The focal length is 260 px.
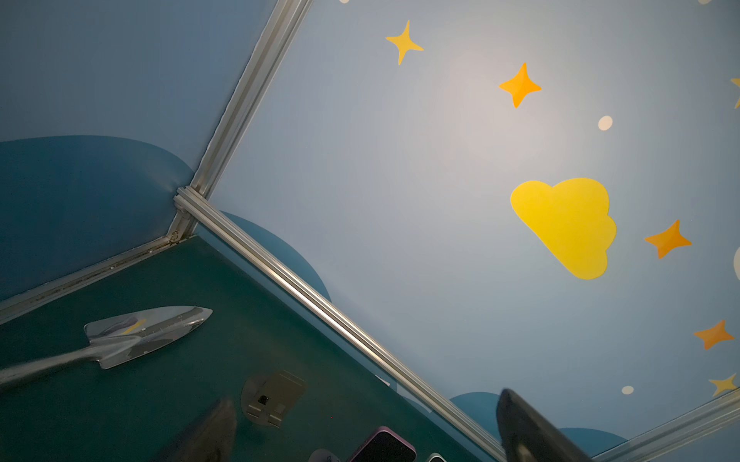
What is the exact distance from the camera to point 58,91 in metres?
0.249

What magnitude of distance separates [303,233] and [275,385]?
288mm

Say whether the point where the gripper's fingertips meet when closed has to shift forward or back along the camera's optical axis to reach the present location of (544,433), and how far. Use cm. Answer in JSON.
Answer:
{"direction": "back", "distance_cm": 2.2}

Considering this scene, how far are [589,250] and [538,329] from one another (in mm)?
187

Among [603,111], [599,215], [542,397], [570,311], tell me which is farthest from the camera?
[542,397]

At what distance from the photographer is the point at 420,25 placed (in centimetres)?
40.5

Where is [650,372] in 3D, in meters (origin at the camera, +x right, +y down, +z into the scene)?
(0.656, 0.244, 0.589)

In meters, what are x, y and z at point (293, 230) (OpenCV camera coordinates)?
(-0.155, -0.054, 0.565)

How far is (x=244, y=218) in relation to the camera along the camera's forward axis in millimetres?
570

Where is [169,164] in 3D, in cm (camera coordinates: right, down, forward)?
(-33.2, -14.9, 44.0)

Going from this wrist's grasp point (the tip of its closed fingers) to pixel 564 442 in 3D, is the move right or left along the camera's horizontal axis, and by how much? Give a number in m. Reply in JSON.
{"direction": "right", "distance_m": 0.055}

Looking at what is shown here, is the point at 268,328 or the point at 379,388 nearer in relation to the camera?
the point at 268,328

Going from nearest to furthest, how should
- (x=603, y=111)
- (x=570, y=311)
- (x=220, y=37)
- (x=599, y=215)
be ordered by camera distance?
(x=220, y=37) < (x=603, y=111) < (x=599, y=215) < (x=570, y=311)

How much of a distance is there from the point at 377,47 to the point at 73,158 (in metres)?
0.433

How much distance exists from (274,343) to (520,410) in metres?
0.520

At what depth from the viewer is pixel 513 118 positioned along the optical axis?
0.434 meters

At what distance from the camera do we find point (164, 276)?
0.467m

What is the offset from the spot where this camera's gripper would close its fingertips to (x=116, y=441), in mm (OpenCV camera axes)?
(-284, 144, 201)

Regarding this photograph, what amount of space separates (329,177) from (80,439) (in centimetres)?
46.9

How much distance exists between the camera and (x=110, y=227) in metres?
0.408

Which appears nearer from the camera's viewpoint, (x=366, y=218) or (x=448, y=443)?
(x=366, y=218)

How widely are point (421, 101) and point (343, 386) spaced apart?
0.555 meters

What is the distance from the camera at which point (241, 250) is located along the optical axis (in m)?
0.545

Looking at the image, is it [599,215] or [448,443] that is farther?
[448,443]

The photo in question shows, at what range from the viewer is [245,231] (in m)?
0.553

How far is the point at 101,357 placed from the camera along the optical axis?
0.325 meters

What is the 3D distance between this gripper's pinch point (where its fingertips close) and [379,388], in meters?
0.620
